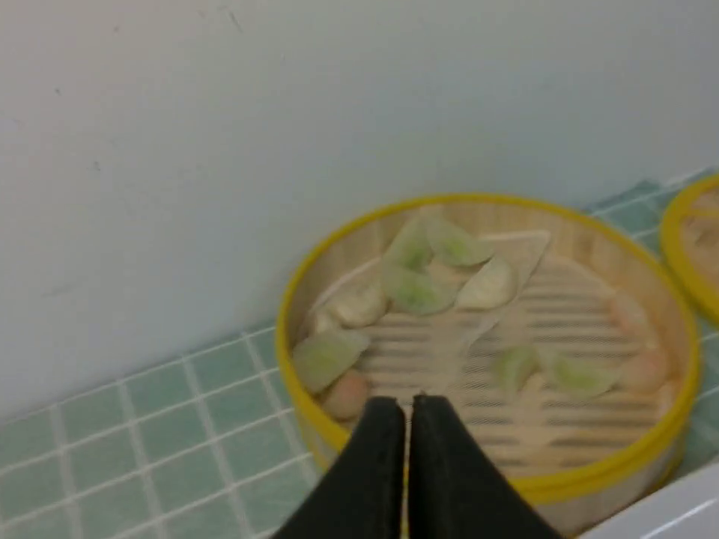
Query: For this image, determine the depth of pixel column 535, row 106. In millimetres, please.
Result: 530
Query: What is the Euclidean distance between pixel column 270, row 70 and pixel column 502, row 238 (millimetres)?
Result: 213
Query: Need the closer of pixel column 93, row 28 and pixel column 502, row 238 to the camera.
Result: pixel column 93, row 28
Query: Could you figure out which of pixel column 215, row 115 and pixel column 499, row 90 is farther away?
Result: pixel column 499, row 90
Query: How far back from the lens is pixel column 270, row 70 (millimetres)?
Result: 434
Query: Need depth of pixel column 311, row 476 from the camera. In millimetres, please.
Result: 417
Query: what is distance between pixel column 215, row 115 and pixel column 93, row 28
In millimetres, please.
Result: 84
